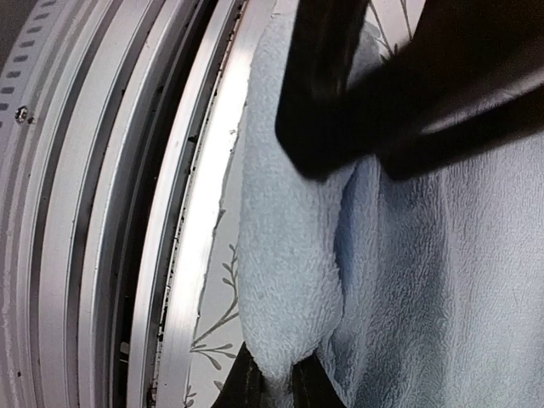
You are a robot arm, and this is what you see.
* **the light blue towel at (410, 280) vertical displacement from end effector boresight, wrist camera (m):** up: 0.013
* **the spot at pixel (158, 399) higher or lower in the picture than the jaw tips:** lower
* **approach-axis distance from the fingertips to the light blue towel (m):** 0.020
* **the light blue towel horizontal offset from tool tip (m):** right: 0.055
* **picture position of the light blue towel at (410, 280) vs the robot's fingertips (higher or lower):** higher
